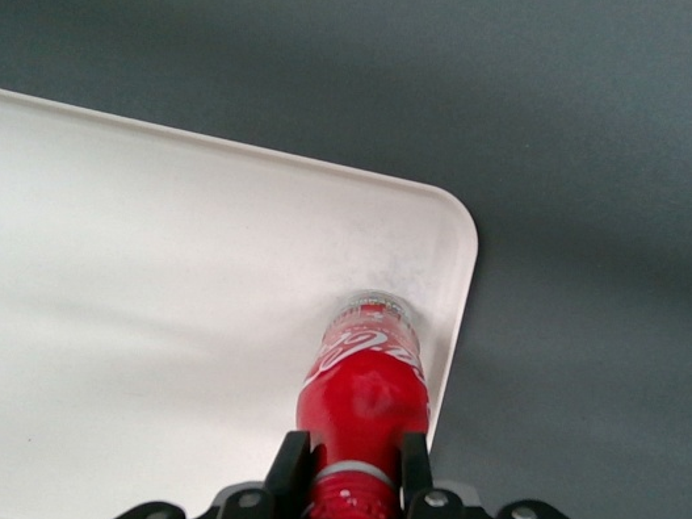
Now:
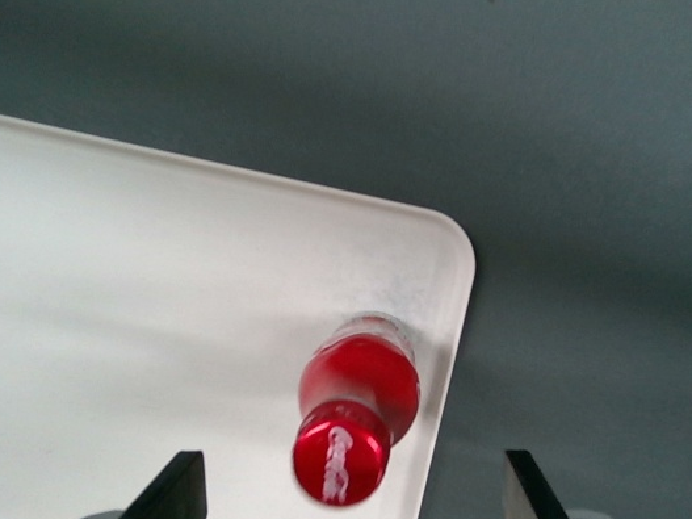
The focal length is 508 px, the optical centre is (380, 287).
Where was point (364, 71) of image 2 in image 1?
[360, 37]
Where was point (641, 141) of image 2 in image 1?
[654, 113]
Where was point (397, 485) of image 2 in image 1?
hidden
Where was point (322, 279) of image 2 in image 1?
[315, 259]
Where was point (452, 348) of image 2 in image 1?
[453, 333]
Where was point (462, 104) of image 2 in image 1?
[465, 73]
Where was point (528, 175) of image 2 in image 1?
[534, 149]
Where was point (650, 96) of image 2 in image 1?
[664, 65]
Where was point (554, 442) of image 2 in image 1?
[559, 430]
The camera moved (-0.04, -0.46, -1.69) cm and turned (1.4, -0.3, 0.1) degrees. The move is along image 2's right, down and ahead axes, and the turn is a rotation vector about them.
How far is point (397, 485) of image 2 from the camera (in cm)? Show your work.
Match in image 1: hidden, so can't triangulate
Depth by eye ≈ 32.7 cm
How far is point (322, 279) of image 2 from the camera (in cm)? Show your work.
Match in image 1: (315, 259)
Lens distortion: small
Without the rotation = (315, 259) rotated by (-1.4, 0.3, -0.1) degrees = (318, 272)
Parallax in y = 272 − 279 = -7 px, too small to triangulate
Depth by eye ≈ 32.2 cm
